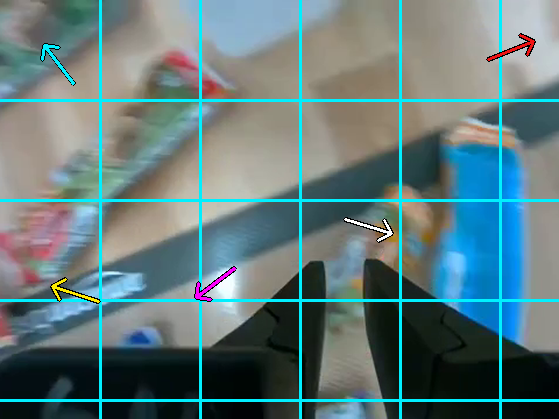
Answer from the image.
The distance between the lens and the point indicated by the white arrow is 0.15 m.
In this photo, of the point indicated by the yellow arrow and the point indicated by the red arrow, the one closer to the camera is the point indicated by the red arrow.
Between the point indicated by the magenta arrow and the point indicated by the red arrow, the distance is 0.21 m.
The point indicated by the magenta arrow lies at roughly 0.19 m from the camera.
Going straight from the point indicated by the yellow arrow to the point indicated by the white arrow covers 0.17 m.
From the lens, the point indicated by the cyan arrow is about 0.20 m away.
